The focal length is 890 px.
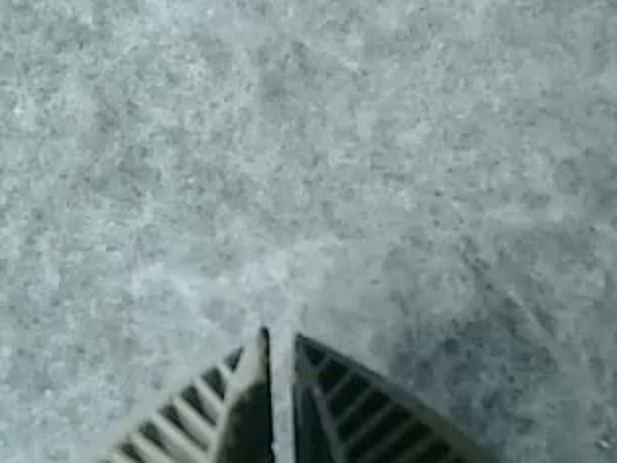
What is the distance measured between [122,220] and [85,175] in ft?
0.03

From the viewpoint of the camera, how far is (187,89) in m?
0.15

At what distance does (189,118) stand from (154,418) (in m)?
0.06

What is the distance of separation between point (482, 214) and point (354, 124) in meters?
0.03

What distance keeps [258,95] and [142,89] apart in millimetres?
20

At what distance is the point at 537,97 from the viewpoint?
0.465 ft

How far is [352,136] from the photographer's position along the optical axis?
146 millimetres

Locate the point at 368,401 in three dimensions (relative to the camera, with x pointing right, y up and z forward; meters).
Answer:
(0.008, -0.021, 0.111)

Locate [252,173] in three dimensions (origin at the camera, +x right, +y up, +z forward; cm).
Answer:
(-0.9, 1.0, 14.8)

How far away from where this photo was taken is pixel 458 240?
0.458ft

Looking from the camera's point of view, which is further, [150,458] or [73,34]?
[73,34]

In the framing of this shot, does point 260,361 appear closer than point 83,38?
Yes

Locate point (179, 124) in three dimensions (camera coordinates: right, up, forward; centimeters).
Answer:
(-2.2, 1.8, 15.2)

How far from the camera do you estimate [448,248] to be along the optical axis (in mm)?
140

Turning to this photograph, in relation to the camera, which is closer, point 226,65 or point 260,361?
point 260,361

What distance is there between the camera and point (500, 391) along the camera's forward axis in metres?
0.13

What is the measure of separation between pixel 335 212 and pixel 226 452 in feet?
0.17

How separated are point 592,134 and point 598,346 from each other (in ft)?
0.11

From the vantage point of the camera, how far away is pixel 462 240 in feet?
0.46

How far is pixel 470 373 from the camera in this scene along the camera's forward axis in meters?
0.14

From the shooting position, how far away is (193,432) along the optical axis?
10.6cm
